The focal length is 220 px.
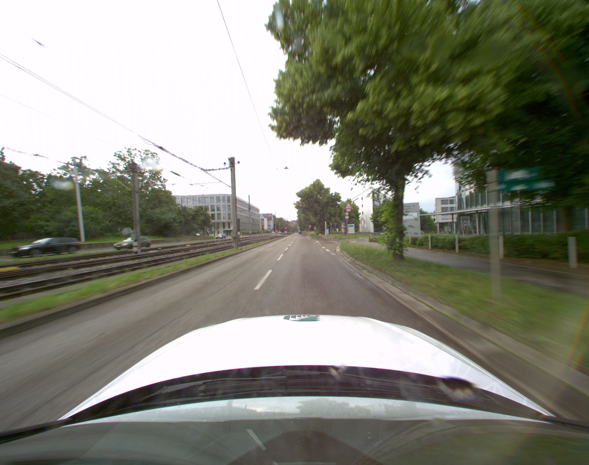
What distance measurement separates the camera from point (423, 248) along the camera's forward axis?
15.2 m

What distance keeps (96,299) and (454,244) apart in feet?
50.7

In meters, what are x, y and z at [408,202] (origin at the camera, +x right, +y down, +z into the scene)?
(13.49, -3.48, 26.97)

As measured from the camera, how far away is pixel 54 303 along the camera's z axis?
439cm

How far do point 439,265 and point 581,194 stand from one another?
417 centimetres

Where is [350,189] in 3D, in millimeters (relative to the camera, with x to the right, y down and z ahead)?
(2162, -1699, 9099)

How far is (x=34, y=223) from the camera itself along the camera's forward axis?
34284 millimetres

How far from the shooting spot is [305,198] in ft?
122

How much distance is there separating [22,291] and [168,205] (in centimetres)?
4807

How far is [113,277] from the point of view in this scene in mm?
7754

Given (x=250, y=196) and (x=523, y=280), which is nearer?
(x=523, y=280)

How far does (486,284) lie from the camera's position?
496 cm

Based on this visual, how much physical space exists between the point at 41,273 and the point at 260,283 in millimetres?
10668

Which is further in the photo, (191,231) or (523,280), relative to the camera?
(191,231)

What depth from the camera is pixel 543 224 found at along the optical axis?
23.5 metres

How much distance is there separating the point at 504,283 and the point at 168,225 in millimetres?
48653

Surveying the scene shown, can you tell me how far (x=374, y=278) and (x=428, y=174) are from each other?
147 inches

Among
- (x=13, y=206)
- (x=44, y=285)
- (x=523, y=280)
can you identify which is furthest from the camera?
(x=13, y=206)

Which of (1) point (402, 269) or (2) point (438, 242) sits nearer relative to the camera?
(1) point (402, 269)

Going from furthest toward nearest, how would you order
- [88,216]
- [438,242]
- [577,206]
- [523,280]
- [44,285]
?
[88,216] → [438,242] → [44,285] → [577,206] → [523,280]

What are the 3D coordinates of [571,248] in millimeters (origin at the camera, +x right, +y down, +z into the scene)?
(9089, 581, 7342)

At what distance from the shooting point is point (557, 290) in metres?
4.55

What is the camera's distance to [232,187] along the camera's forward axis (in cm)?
1846
